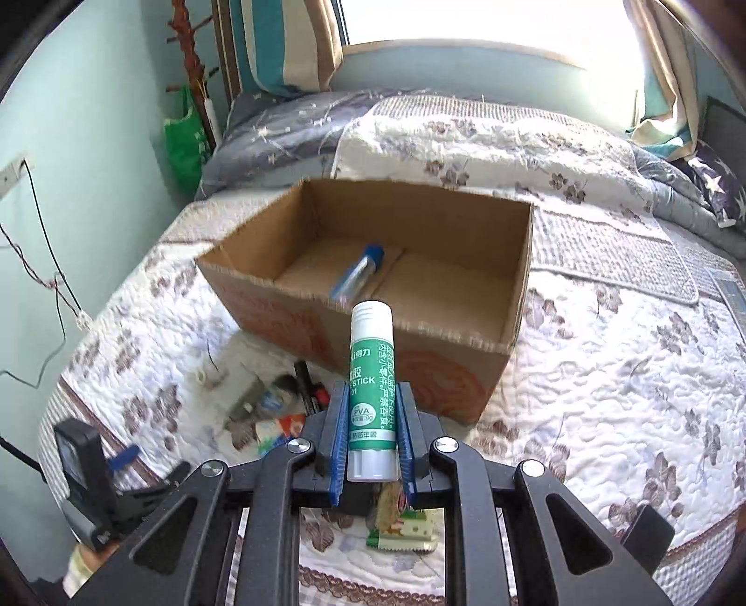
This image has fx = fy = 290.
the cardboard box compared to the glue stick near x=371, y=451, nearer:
the glue stick
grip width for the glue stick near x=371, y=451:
1.7 cm
